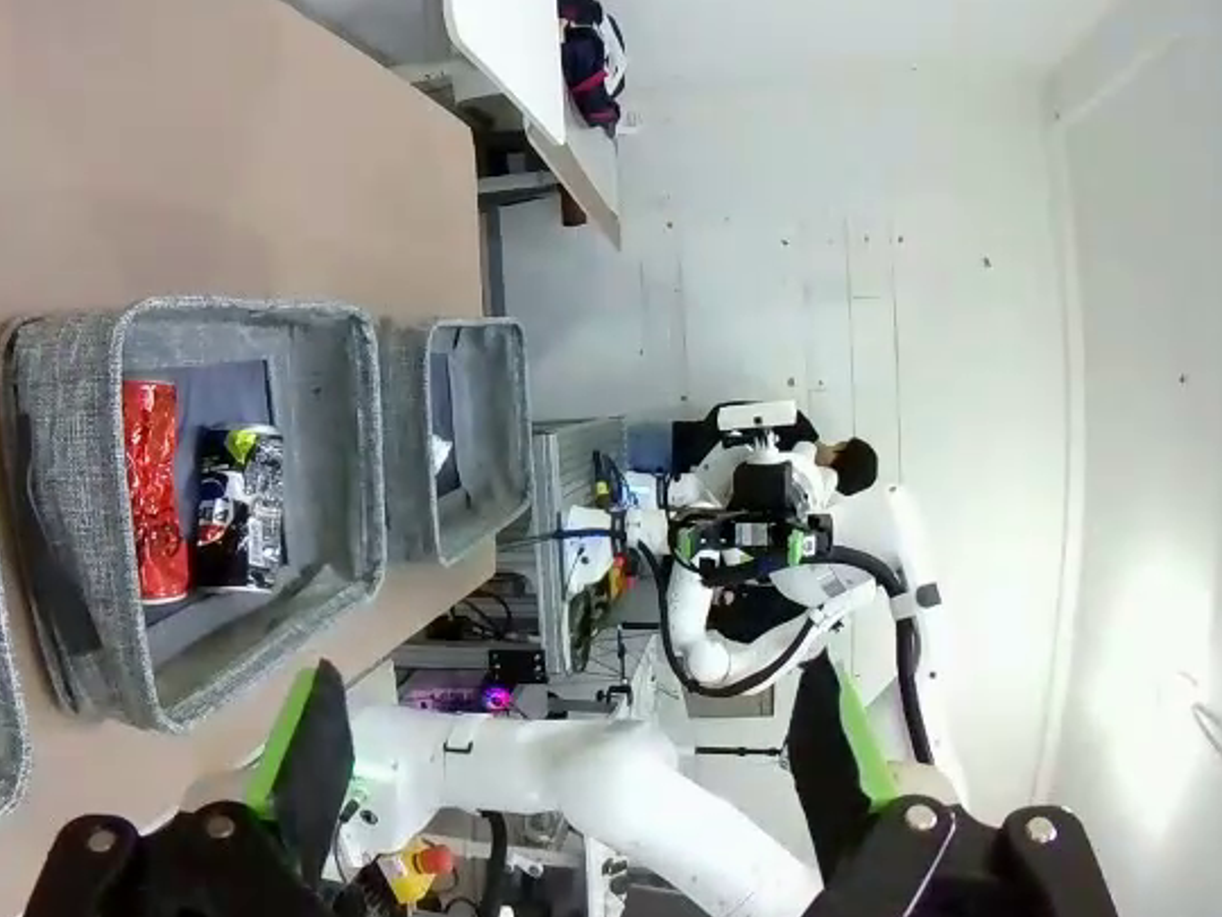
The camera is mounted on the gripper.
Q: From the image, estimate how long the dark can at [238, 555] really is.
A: Approximately 10.6 cm.
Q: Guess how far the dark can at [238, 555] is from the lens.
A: It's 50.6 cm away.
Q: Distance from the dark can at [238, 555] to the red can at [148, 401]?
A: Just about 12.8 cm.
